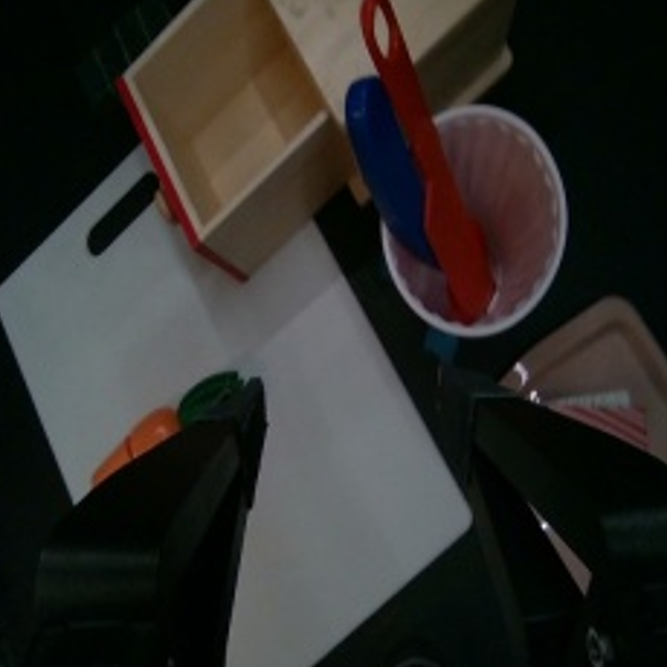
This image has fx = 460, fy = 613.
Now find how far the spot at pixel (x=653, y=378) is from the red cup at pixel (x=482, y=216). No need to be exact. -> Measured in 3D, the distance from the red cup at pixel (x=482, y=216) to the spot at pixel (x=653, y=378) is 16cm.
Now find how far the spot at pixel (x=332, y=352) is from the spot at pixel (x=526, y=198). No need to be exact. -> Measured in 3D, the distance from the spot at pixel (x=526, y=198) to the spot at pixel (x=332, y=352) is 17cm.
Now find how far the spot at pixel (x=503, y=236) is from the spot at pixel (x=282, y=56). No need to be exact. -> Measured in 3D, the distance from the spot at pixel (x=282, y=56) to the spot at pixel (x=503, y=236) is 23cm.
Now find how far the spot at pixel (x=184, y=465) is from the spot at pixel (x=578, y=33). No need to be exact. -> Measured in 3D, the distance from the spot at pixel (x=578, y=33) to the spot at pixel (x=184, y=465) is 44cm.
How far is the spot at pixel (x=653, y=378) from me, looking through this camera? No need to be exact. -> The depth of the spot at pixel (x=653, y=378) is 34cm.
